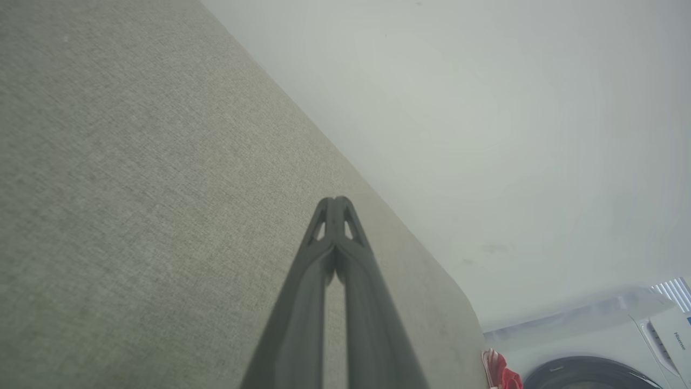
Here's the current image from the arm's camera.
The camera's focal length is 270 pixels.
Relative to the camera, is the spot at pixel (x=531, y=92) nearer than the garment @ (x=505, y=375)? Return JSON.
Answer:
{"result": false}
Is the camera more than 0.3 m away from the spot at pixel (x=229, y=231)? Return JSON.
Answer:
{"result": false}
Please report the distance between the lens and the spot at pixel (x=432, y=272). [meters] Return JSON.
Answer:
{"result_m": 0.514}
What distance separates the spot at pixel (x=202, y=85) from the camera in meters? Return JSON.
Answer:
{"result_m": 0.263}
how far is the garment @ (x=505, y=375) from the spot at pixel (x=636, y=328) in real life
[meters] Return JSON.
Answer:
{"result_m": 0.743}
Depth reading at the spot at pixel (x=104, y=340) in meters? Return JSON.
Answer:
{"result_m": 0.122}
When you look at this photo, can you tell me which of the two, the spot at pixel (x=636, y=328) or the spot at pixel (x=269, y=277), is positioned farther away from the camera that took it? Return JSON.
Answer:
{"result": "spot at pixel (x=636, y=328)"}
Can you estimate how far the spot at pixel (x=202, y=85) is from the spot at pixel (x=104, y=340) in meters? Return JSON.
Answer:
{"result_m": 0.225}
